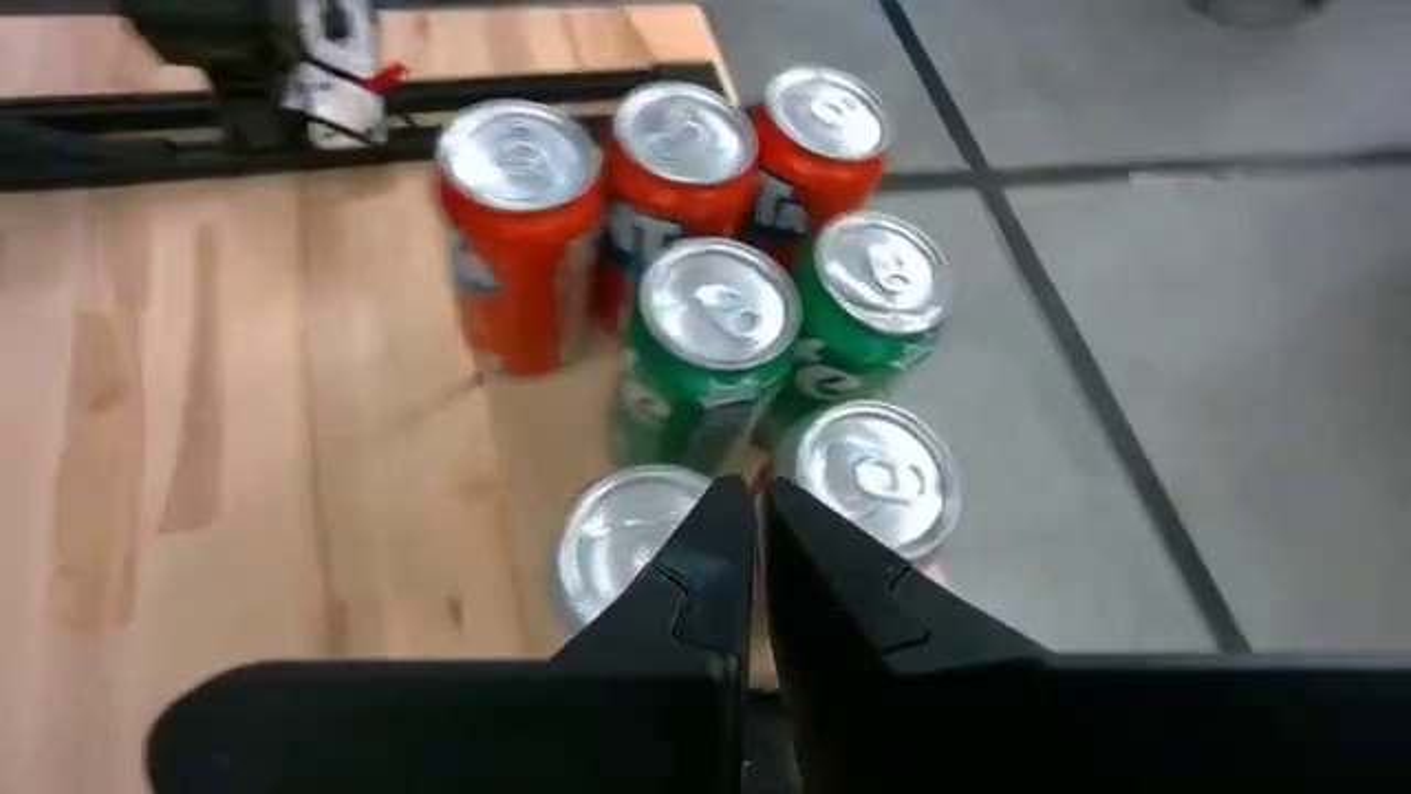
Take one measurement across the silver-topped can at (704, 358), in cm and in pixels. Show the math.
True span ~ 5.5 cm
Endpoints: (628, 341), (783, 377)
Span in the image = sqrt((783 - 628)**2 + (377 - 341)**2) = 159 px
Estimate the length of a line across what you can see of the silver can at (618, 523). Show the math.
True span ~ 4.8 cm
Endpoints: (560, 595), (666, 465)
Span in the image = sqrt((666 - 560)**2 + (595 - 465)**2) = 168 px
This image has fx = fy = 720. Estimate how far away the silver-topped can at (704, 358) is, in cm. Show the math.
Depth = focal length * true span / span in the image = 720 * 5.5 / 159 = 24.9 cm
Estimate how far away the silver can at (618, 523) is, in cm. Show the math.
Depth = focal length * true span / span in the image = 720 * 4.8 / 168 = 20.6 cm
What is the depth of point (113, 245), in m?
0.506
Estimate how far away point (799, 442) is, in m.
0.234
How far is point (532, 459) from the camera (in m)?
0.488
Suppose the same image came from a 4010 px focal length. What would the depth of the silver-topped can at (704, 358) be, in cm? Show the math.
Depth = focal length * true span / span in the image = 4010 * 5.5 / 159 = 138.7 cm
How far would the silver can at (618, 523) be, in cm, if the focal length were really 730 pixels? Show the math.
Depth = focal length * true span / span in the image = 730 * 4.8 / 168 = 20.9 cm
